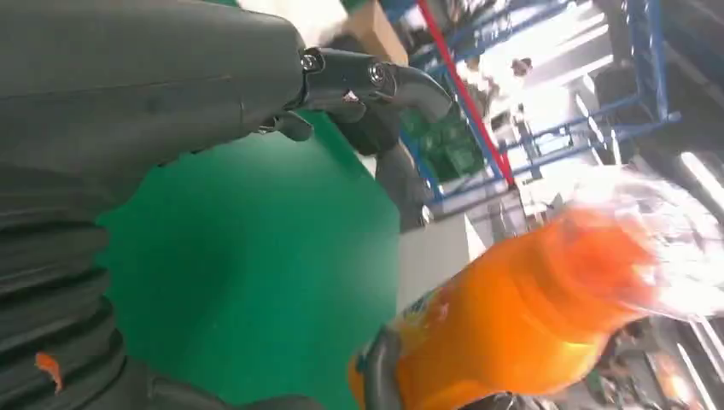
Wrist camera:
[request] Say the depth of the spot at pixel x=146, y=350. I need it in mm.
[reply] roughly 348 millimetres
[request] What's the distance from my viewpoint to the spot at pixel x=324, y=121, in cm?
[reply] roughly 79.1 centimetres
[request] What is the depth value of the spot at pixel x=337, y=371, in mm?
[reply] roughly 553 millimetres
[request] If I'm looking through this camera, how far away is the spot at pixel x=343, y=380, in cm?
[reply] roughly 55.7 centimetres
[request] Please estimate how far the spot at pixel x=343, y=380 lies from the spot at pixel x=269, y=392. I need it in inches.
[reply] roughly 5.7 inches
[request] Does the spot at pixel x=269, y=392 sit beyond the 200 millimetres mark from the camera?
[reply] yes
